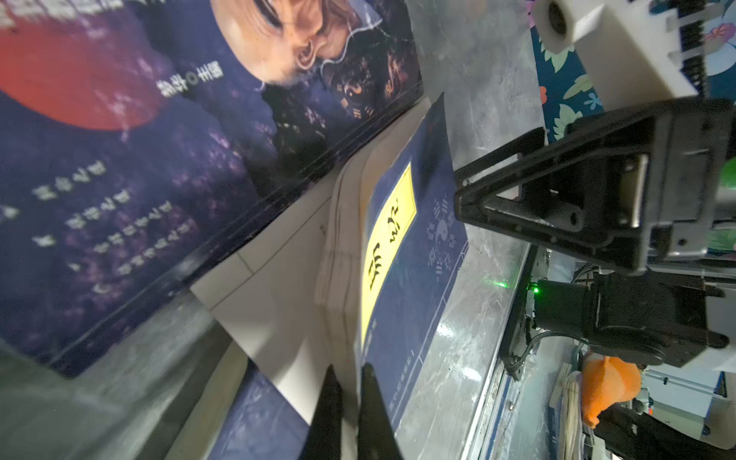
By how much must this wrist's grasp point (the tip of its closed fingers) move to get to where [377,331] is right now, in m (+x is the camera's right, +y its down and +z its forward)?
(0.014, -0.001, 0.046)

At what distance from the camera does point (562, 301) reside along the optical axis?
12.77 inches

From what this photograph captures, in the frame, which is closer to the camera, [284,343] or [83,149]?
[83,149]

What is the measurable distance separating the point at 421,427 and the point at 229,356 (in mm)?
180

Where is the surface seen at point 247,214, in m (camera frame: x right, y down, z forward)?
(-0.041, -0.006, 0.099)

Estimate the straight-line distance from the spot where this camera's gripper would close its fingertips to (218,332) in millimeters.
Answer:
57

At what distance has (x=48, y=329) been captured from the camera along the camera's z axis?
0.07 metres

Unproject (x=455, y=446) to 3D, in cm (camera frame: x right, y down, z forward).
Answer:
(10.0, 19.4, 25.0)

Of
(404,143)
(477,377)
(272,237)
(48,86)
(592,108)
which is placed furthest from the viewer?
(592,108)

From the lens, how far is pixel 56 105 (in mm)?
63

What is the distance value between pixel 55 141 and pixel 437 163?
0.589ft

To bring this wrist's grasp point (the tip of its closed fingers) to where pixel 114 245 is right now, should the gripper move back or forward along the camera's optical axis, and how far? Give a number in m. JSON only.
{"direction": "back", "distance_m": 0.021}

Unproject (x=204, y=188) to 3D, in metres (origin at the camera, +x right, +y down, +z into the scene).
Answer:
(-0.051, -0.014, 0.088)

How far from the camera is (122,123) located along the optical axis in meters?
0.07

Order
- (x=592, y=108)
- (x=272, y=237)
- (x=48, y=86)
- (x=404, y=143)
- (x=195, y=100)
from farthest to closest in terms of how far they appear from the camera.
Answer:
(x=592, y=108)
(x=404, y=143)
(x=272, y=237)
(x=195, y=100)
(x=48, y=86)

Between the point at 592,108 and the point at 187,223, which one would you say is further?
the point at 592,108

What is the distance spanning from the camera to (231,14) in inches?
3.53

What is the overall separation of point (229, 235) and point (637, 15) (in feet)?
0.65

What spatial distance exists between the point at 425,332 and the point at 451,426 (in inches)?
4.83

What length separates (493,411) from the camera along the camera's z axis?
309 millimetres

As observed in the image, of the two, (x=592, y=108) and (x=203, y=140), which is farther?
(x=592, y=108)

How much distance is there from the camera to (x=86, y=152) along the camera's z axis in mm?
68

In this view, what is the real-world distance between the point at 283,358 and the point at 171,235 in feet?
0.21

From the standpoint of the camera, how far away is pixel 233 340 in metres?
0.11

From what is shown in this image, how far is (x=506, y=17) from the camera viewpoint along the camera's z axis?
31.0 cm

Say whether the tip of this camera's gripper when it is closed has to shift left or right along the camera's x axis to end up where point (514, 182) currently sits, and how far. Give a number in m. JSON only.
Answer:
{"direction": "right", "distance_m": 0.078}

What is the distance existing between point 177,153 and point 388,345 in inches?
5.22
